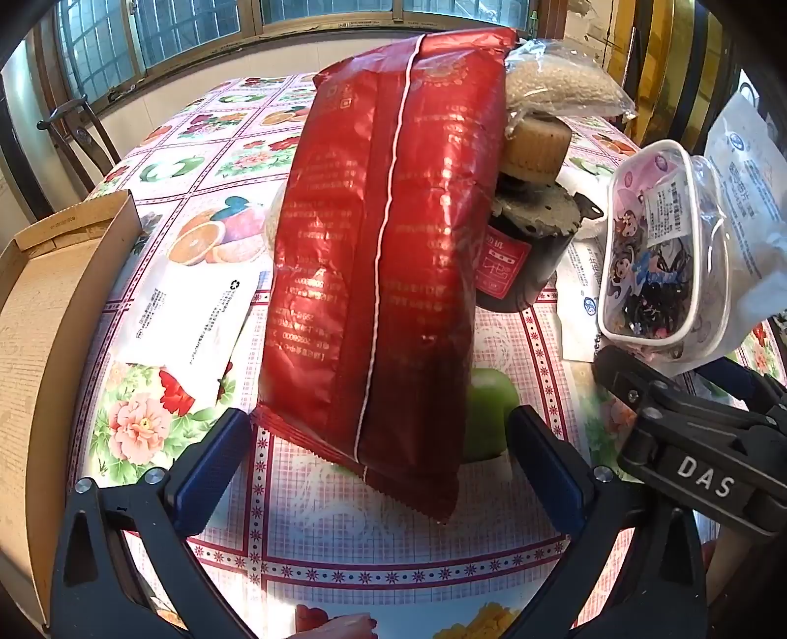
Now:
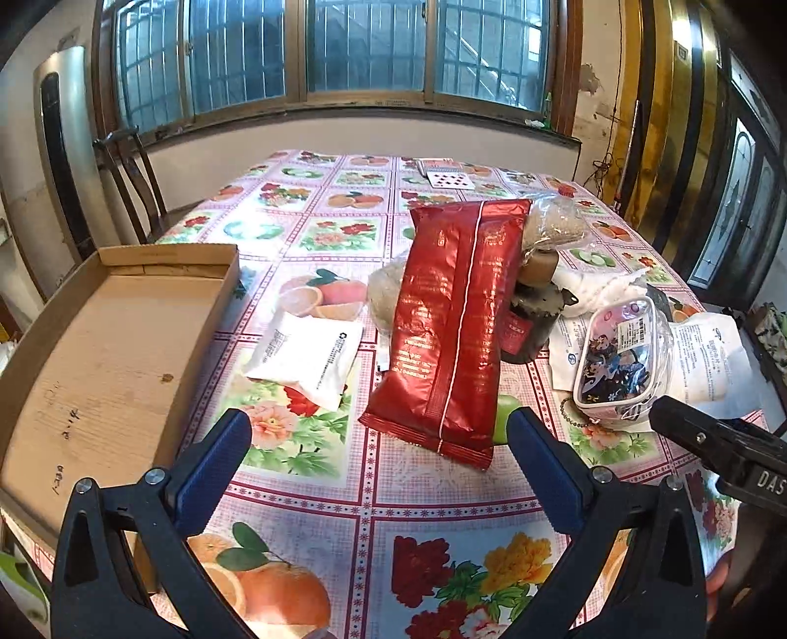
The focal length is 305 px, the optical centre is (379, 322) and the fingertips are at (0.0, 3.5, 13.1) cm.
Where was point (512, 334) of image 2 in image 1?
[495, 266]
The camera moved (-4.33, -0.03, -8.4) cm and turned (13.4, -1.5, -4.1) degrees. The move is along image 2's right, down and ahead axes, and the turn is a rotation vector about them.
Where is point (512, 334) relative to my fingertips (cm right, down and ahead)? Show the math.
In image 1: (495, 266)
Lens distortion: too large to triangulate
Depth by eye ≈ 20.3 cm
Right of the camera ≈ 9.5 cm
Down from the camera ≈ 0.8 cm
Offset = (right, down, depth) - fingertips = (9.5, 0.8, 20.3) - (0.0, 3.5, 13.1) = (9.5, -2.7, 7.2) cm
If I closed now, would that point be between the fingertips? no
